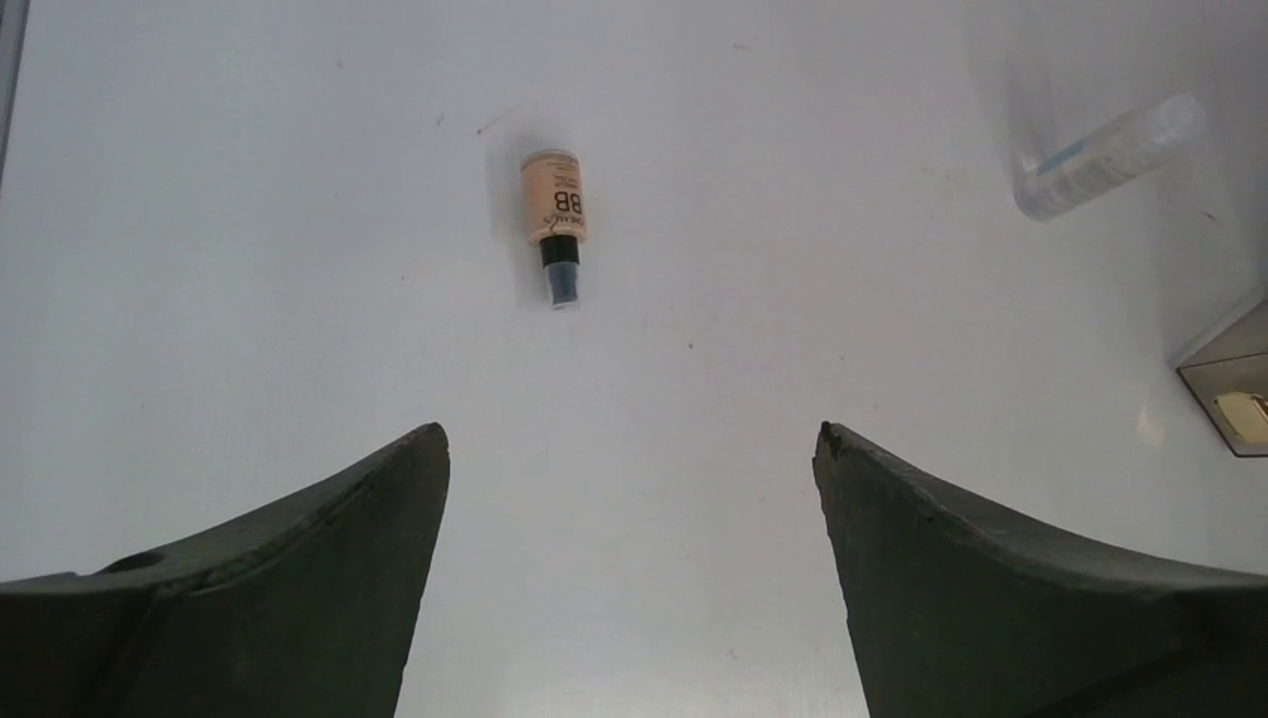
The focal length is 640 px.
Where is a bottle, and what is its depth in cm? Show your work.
Pixel: (1129, 148)
Edges: (1096, 130), (1123, 183)
Apparent size = √((1123 − 1096)² + (183 − 130)²) = 59 px
Physical size ≈ 3.9 cm
Depth = focal length × physical size ÷ apparent size = 640 × 3.9 ÷ 59 = 42.3 cm
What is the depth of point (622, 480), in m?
0.397
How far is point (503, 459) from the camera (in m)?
0.386
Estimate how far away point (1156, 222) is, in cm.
50.9
